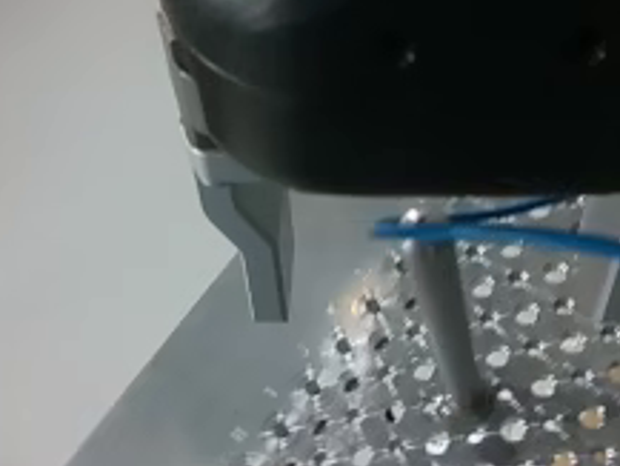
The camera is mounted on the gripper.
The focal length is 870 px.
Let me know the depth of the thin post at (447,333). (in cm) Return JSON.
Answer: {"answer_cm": 23.4}
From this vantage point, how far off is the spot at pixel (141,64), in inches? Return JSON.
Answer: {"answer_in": 50.4}
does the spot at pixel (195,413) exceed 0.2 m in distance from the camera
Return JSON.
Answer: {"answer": true}
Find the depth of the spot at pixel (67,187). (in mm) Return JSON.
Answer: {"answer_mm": 1226}
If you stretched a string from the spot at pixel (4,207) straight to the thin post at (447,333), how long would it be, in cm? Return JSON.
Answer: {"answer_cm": 110.2}
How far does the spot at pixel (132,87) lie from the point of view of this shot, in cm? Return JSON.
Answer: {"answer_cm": 126.6}
